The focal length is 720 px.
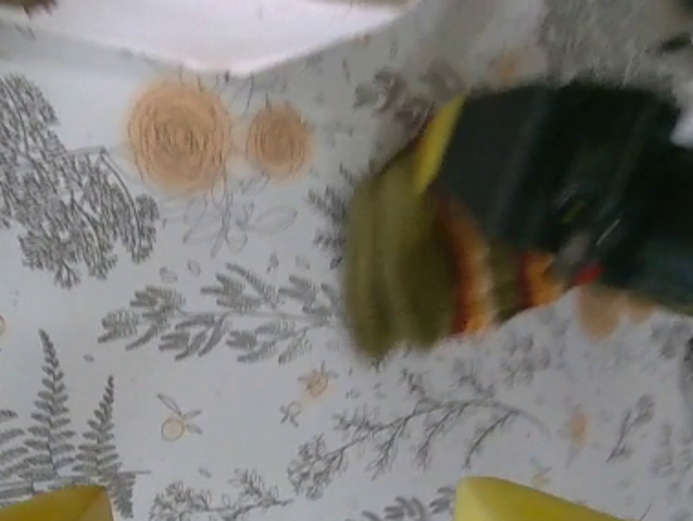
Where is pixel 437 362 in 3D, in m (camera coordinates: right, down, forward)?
(0.041, 0.046, 0.332)

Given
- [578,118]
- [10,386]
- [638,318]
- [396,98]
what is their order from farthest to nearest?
[638,318] → [396,98] → [578,118] → [10,386]

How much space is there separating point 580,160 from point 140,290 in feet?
0.500

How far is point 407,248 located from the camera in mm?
290

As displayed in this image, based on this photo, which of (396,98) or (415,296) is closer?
(415,296)

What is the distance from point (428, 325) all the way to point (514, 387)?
0.091 m

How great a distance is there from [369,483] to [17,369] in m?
0.157

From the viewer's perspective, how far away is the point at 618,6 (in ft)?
1.388

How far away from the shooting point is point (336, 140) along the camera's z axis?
296 mm

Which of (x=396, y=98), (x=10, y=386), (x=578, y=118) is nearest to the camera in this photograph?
(x=10, y=386)

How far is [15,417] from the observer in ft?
0.711

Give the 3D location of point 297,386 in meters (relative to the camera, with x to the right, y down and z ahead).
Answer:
(-0.020, 0.050, 0.284)

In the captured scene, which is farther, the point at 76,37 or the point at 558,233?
the point at 558,233

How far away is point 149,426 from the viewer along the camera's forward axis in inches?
9.64

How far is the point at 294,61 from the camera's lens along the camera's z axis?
28.3 centimetres

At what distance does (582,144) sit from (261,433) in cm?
15.4

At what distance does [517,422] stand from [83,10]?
0.280 meters

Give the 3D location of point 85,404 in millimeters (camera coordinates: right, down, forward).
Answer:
(-87, 48, 231)

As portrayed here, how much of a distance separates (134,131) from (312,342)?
108mm

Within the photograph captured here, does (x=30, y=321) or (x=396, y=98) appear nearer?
(x=30, y=321)

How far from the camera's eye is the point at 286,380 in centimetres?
28.1

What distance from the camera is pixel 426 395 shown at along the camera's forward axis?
0.328 meters

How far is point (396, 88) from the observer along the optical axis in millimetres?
317
